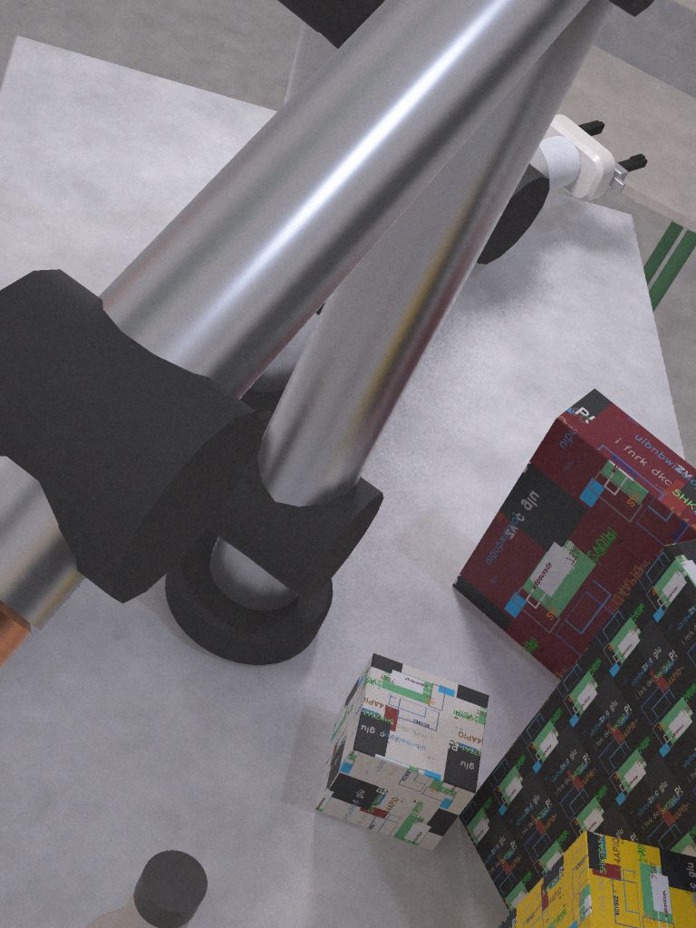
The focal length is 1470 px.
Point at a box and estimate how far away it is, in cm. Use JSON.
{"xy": [404, 753], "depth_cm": 93.6}
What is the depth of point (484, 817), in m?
0.987
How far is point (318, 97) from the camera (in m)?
0.614
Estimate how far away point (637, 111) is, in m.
2.737
